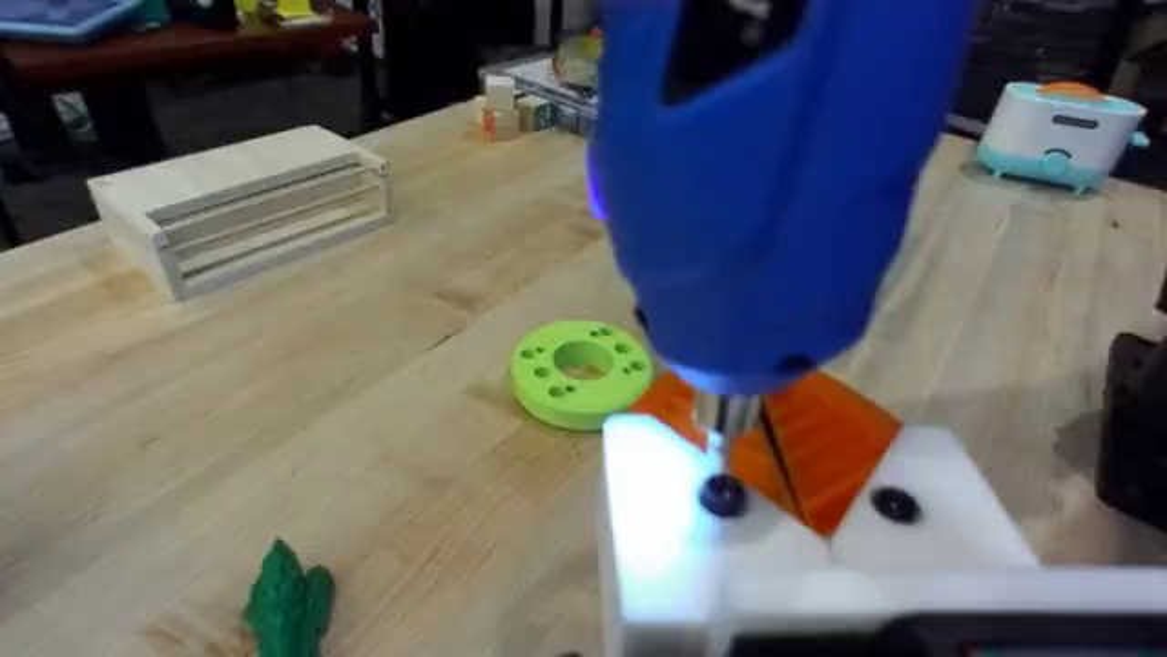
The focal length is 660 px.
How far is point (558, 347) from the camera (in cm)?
42.0
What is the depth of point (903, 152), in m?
0.091
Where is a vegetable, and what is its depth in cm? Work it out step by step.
Position in the image: (289, 597)
Edges: (250, 592), (331, 615)
Apparent span = √((331 − 250)² + (615 − 592)²) = 84 px
Real span ≈ 3.4 cm
Distance from the camera = focal length × real span / apparent span = 660 × 3.4 / 84 = 26.7 cm
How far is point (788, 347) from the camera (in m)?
0.111
